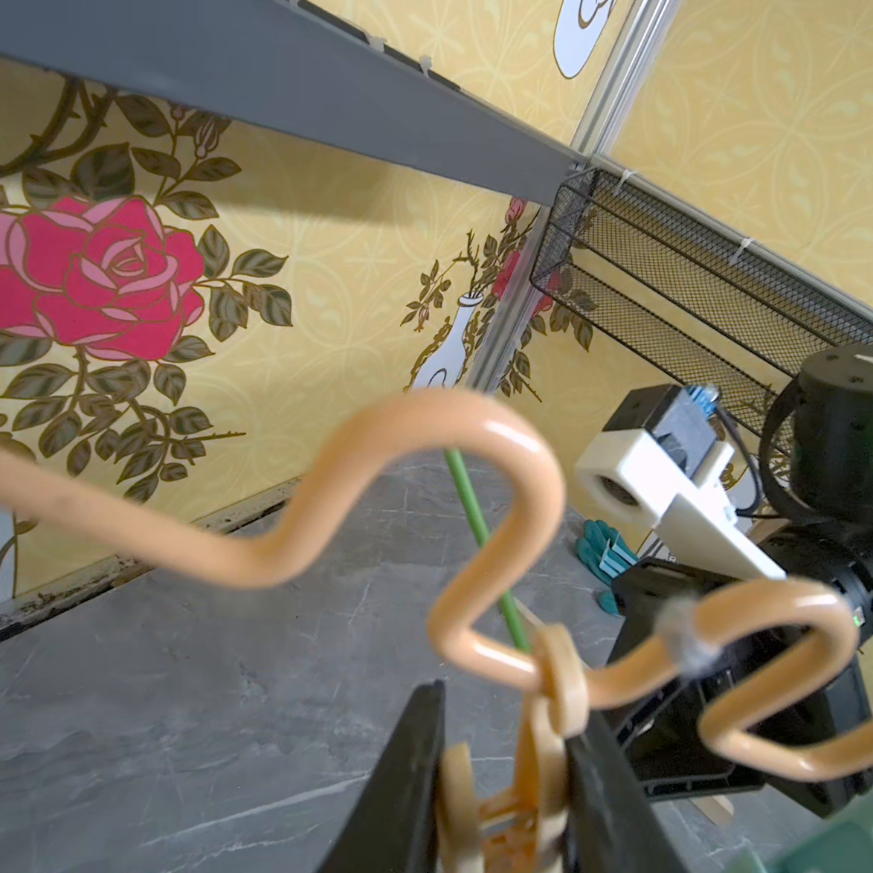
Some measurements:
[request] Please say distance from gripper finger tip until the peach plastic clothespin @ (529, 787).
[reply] 21 millimeters
